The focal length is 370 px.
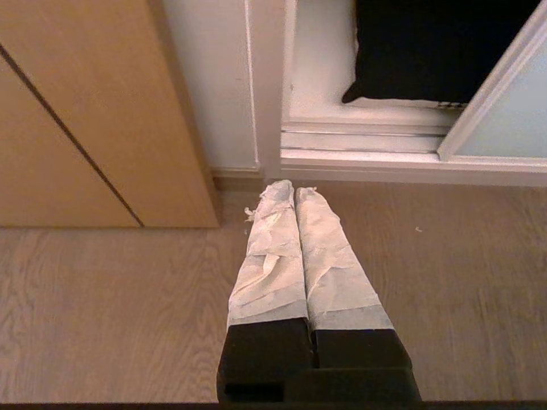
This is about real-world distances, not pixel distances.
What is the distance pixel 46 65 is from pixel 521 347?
83.7 cm

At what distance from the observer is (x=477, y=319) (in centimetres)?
69.3

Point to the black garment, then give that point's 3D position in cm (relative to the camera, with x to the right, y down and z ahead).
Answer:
[414, 52], at (28.7, -31.2, 76.7)

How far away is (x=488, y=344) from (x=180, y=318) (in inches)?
22.11

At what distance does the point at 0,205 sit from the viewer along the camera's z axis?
0.622 metres

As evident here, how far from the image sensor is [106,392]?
626 mm

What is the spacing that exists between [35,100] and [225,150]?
352 mm

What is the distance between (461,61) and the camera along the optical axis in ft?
2.476

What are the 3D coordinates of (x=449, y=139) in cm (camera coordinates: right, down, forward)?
(33.0, -12.3, 70.8)

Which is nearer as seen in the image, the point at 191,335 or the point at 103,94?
the point at 103,94

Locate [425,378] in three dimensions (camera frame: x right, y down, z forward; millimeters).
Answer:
(264, 303, 646)

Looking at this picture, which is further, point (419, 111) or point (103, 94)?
point (419, 111)

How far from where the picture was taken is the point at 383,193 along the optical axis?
0.803 m

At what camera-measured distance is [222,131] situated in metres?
0.644

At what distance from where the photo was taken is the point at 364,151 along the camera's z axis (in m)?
0.772

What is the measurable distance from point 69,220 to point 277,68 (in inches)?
19.16

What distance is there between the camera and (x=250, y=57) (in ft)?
1.643

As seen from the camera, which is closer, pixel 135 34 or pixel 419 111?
pixel 135 34
